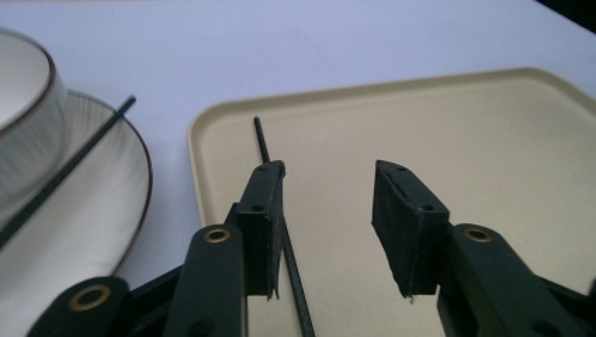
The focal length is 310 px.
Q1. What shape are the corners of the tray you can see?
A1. The tray's visible corners are rounded.

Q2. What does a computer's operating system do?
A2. It manages the computer's hardware and lets other programs run on it.

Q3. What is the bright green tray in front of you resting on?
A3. The tray is actually beige or cream, not bright green, and it rests on a pale, whitish surface.

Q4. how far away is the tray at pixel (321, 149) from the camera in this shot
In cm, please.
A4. 22.1

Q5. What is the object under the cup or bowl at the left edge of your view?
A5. A white plate or saucer

